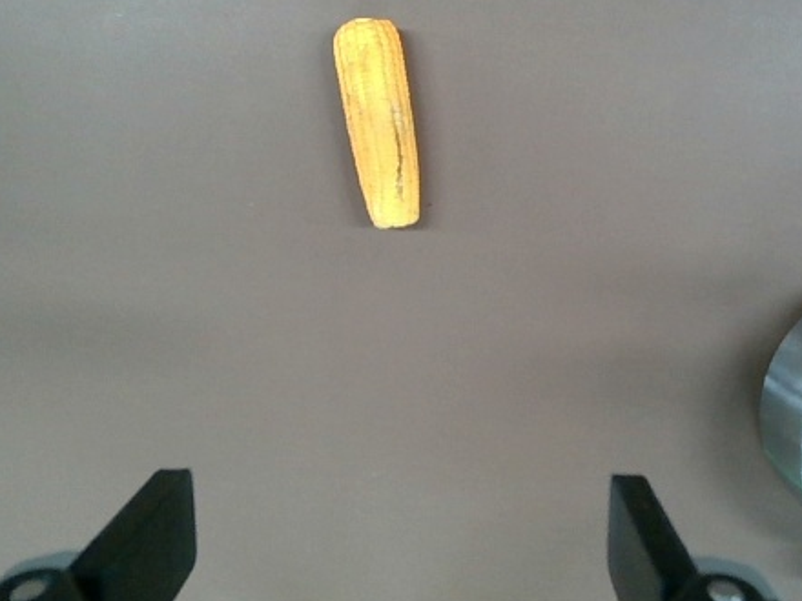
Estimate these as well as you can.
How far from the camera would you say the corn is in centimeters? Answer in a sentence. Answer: The camera sees the corn at a depth of 49.7 cm.
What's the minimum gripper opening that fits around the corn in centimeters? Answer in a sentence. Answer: A grasp on the corn requires a jaw opening of about 4.6 cm.
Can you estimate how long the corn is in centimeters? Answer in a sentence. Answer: The estimate for the length of the corn is 15.2 cm.
